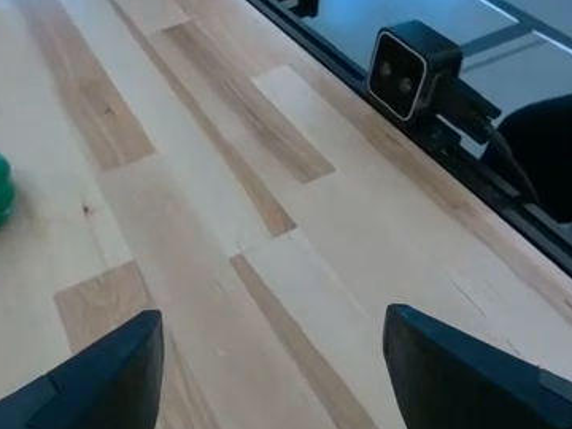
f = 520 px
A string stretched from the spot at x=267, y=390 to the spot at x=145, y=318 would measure 6in.
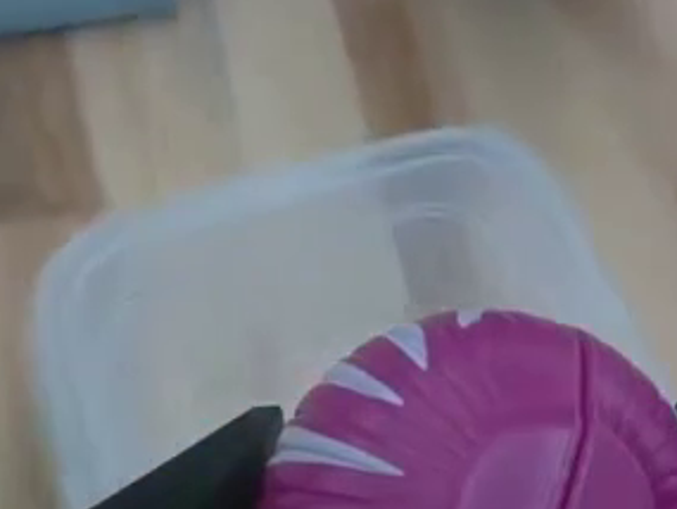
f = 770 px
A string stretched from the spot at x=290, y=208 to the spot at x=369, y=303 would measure 4in.
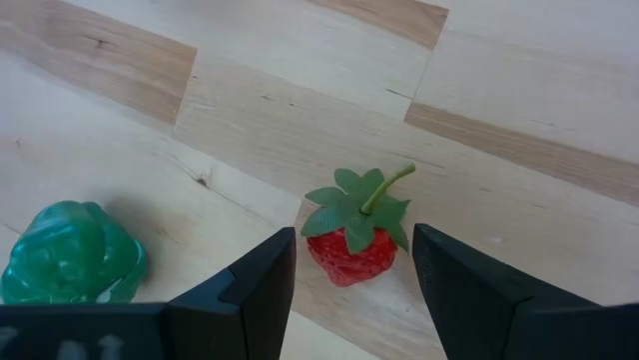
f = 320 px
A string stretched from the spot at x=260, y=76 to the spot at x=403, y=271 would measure 4in.
